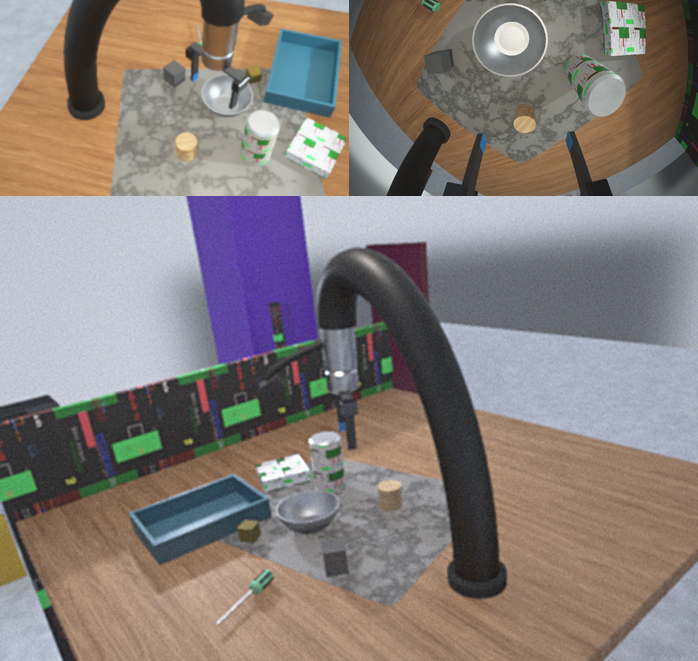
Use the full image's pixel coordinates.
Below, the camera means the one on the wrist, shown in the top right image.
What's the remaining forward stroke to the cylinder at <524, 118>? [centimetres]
10.6 cm

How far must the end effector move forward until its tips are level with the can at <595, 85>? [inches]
1.2 in

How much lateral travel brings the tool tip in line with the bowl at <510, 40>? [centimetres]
2.7 cm to the left

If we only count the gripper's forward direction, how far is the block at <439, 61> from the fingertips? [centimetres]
11.3 cm

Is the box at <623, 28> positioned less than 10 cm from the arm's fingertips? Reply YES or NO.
NO

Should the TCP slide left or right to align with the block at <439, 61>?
Left

